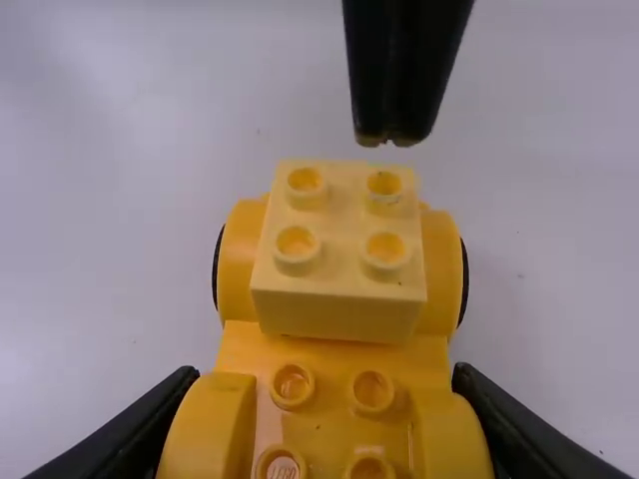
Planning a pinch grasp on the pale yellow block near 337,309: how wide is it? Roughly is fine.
3 cm
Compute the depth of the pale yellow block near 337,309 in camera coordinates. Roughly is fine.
8 cm
